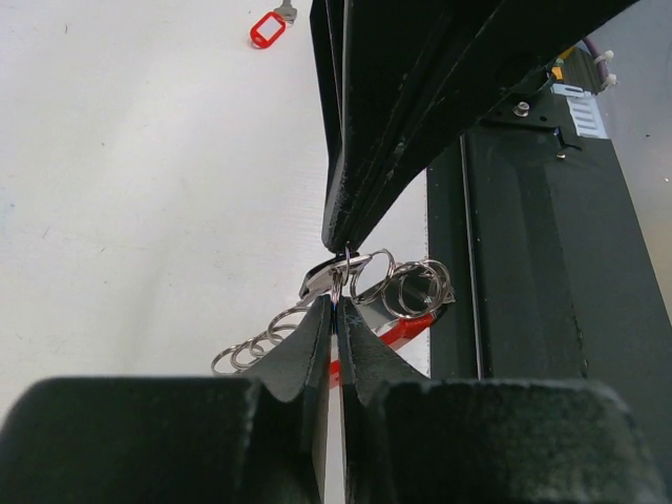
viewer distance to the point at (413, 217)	12.4 in
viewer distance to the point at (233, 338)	10.1 in
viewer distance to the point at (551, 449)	1.2 in
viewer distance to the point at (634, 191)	13.3 in
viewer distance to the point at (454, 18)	3.0 in
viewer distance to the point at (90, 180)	12.1 in
